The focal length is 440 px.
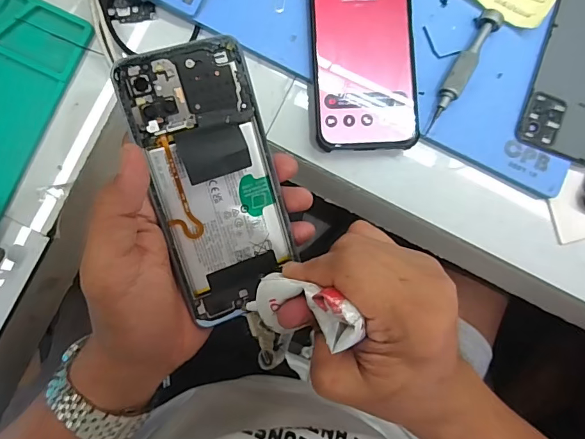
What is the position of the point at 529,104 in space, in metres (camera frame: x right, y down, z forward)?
(0.187, -0.092, 0.356)

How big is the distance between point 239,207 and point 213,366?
0.214 m

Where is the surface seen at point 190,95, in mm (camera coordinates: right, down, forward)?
(-59, -71, 245)

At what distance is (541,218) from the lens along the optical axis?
1.195 ft

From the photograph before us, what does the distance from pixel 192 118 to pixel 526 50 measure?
0.280m

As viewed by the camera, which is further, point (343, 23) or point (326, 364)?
point (343, 23)

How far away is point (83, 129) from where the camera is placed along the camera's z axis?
12.96 inches

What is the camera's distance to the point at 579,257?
363 mm

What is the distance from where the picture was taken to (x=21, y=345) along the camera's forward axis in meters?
0.368

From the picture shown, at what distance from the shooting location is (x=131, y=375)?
0.784ft

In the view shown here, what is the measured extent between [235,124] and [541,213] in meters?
0.262

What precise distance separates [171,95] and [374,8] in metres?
0.185

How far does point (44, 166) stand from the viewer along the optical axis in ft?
1.053

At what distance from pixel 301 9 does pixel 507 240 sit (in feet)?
0.807

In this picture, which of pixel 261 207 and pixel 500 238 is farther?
pixel 500 238

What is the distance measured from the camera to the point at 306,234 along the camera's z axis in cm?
28.4

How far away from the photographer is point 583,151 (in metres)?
0.360

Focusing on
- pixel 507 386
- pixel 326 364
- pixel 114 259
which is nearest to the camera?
pixel 114 259

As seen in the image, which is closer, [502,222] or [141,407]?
[141,407]

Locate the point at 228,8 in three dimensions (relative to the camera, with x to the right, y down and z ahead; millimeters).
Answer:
(-50, -162, 330)

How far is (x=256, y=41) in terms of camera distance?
0.333 m

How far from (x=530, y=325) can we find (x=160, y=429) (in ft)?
2.548

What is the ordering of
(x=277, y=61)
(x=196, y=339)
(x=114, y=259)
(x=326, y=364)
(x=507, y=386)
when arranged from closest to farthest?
(x=114, y=259) → (x=326, y=364) → (x=196, y=339) → (x=277, y=61) → (x=507, y=386)
